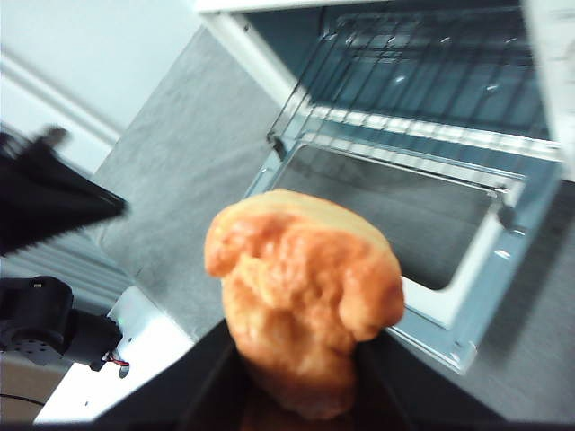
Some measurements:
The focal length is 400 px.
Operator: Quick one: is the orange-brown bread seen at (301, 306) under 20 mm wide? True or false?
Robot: False.
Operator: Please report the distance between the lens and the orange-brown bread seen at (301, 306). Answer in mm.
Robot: 84
